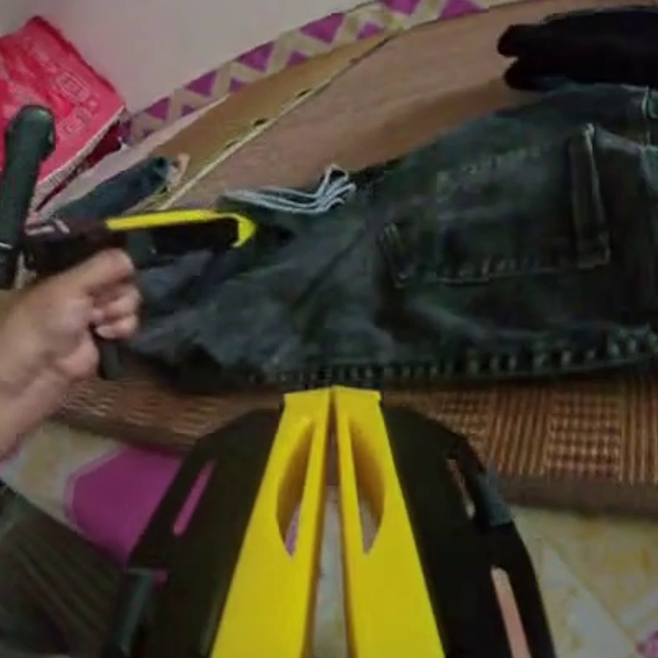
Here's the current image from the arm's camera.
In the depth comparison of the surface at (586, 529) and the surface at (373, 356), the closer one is the surface at (586, 529).
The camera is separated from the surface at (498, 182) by thirty-seven centimetres.
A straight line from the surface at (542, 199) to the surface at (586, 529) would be twenty-four centimetres long.
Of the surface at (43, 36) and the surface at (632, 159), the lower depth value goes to the surface at (632, 159).
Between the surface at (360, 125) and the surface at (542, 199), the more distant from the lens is the surface at (360, 125).
